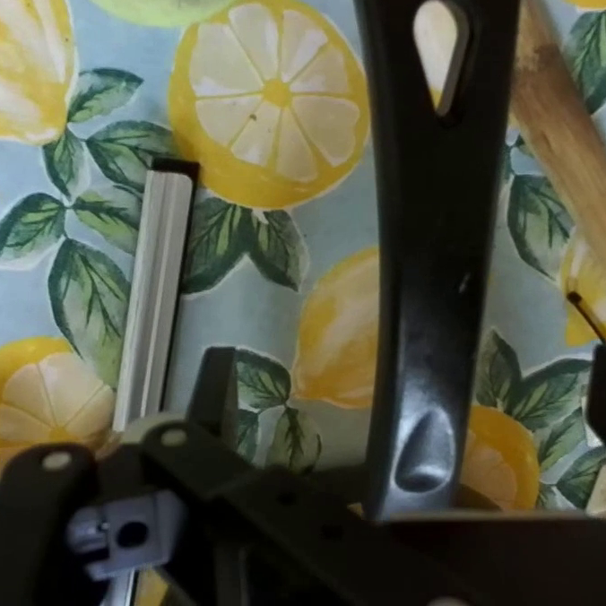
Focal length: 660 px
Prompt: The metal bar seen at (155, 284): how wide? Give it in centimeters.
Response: 1.8cm.

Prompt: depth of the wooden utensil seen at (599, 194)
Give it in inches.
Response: 10.4in.

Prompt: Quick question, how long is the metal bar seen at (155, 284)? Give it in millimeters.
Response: 101mm.

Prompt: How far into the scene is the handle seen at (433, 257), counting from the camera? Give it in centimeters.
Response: 15.1cm.

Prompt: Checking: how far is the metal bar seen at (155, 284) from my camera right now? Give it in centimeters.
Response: 24.8cm.

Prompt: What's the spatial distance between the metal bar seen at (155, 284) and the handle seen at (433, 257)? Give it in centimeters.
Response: 12.9cm.

